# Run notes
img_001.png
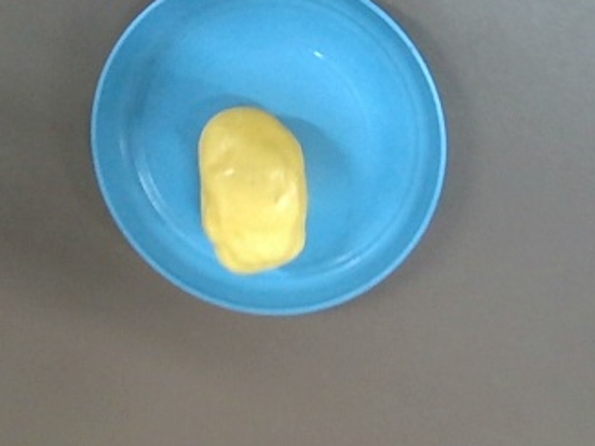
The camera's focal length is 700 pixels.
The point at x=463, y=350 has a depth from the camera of 0.44 meters.
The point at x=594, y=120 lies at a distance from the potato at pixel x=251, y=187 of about 0.19 meters.
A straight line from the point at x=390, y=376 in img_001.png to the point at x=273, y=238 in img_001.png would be 0.14 meters long.
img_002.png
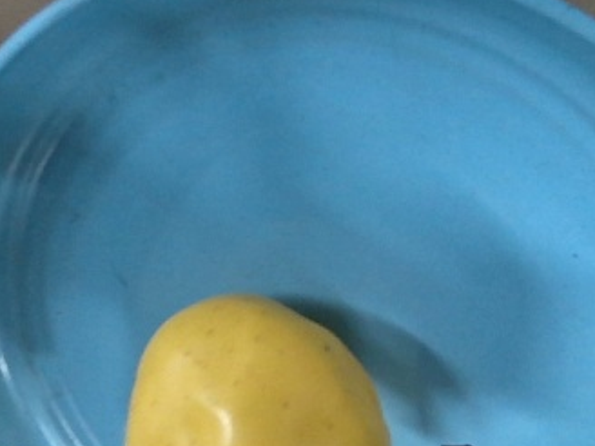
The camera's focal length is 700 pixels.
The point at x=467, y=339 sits 0.16 meters from the camera.
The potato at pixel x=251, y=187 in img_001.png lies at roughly 0.37 meters from the camera.
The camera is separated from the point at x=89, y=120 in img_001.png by 0.42 meters.
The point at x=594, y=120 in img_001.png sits 0.38 meters from the camera.
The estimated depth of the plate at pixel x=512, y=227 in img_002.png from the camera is 0.15 meters.
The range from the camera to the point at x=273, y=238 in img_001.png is 0.38 meters.
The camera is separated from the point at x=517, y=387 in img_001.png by 0.44 meters.
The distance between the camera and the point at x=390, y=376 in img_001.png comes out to 0.45 meters.
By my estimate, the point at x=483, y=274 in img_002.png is 0.15 meters from the camera.
